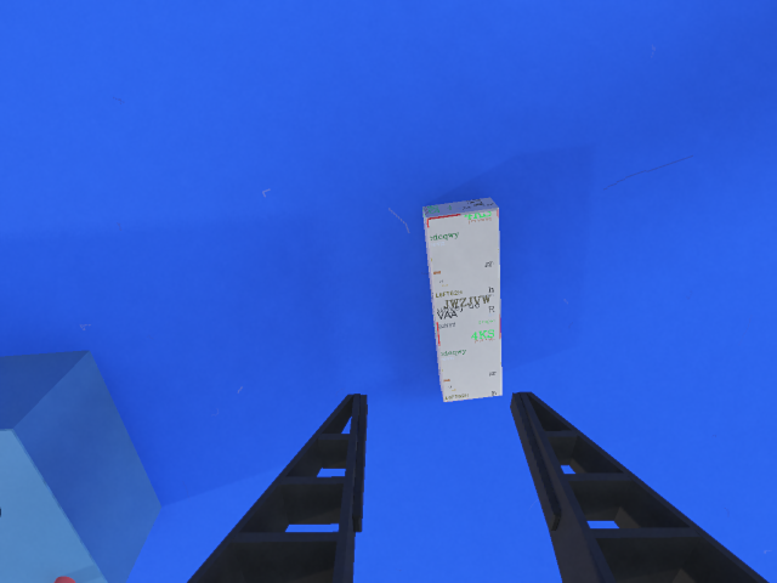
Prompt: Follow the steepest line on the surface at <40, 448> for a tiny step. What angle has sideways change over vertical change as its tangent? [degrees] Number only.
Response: 0

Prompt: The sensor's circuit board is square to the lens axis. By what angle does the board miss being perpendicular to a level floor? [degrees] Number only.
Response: 62

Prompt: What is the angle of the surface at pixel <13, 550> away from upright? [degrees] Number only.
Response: 90

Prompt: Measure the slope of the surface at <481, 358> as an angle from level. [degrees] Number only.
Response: 0

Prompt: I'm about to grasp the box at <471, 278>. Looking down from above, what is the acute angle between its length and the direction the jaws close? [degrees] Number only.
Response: 83

